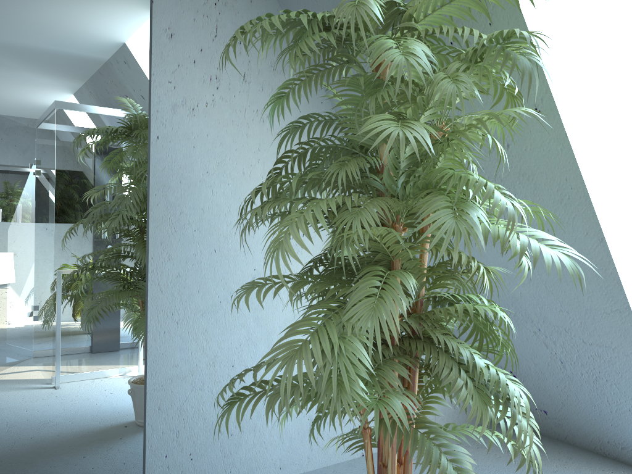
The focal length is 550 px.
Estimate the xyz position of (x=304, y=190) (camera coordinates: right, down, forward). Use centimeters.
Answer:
(-3, -13, 152)

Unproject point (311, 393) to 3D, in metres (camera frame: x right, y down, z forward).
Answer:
(-0.01, 0.38, 1.32)

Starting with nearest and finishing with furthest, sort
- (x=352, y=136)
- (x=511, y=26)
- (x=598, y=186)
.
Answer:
(x=352, y=136) < (x=511, y=26) < (x=598, y=186)

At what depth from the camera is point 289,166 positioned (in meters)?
2.58

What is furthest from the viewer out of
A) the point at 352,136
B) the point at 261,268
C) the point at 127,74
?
the point at 261,268

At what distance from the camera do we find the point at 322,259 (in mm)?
1707

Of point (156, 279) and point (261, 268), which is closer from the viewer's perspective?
point (156, 279)

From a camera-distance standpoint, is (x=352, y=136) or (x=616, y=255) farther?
(x=616, y=255)

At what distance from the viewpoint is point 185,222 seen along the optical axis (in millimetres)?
2296

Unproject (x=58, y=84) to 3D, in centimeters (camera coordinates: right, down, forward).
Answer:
(-95, -57, 203)

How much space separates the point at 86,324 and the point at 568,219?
1.91 meters

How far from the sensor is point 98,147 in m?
2.11

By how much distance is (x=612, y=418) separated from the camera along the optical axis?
2682 millimetres

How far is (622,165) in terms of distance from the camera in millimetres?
2125

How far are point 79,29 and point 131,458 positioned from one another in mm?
1686

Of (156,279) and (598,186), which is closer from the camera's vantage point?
(598,186)

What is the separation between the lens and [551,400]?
295cm

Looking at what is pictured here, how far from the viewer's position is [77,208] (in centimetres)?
207

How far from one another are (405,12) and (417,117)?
1.05 ft

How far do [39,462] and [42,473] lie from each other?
0.04 metres

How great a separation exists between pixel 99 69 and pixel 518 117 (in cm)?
158

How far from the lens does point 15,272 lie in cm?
196

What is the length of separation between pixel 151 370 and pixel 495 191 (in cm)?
164
